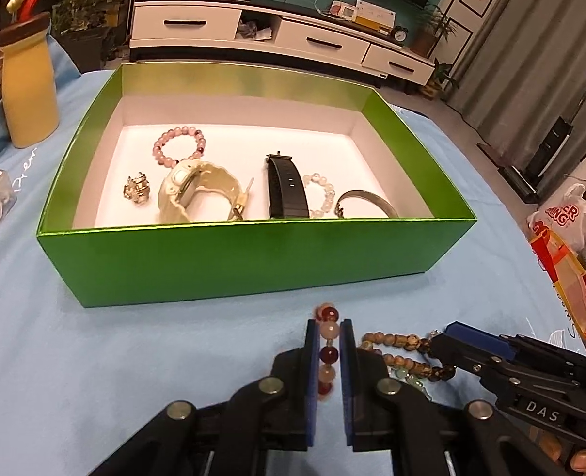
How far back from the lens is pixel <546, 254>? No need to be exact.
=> About 0.51 m from the camera.
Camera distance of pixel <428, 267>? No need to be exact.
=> Its depth is about 0.23 m.
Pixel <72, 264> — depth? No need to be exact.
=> Around 0.12 m.
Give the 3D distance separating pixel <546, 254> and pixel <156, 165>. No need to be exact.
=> The distance is about 0.76 m.
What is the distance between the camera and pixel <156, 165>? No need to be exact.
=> The camera is 0.24 m from pixel <156, 165>.
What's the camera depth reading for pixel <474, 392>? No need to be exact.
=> Looks like 0.18 m.
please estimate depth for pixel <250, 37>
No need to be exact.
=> Roughly 1.46 m.
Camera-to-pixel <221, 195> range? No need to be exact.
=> Maybe 0.23 m.
